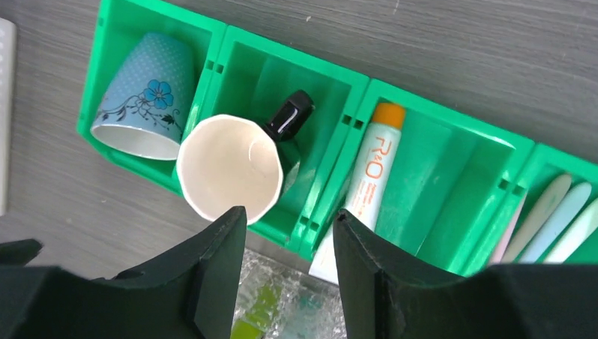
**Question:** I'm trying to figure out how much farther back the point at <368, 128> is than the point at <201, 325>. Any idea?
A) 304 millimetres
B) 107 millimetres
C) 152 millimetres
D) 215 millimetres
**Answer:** D

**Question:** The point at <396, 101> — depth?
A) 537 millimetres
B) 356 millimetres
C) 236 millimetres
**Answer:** C

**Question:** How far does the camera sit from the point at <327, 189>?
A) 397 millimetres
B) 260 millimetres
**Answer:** B

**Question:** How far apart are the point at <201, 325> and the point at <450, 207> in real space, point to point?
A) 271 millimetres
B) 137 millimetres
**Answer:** A

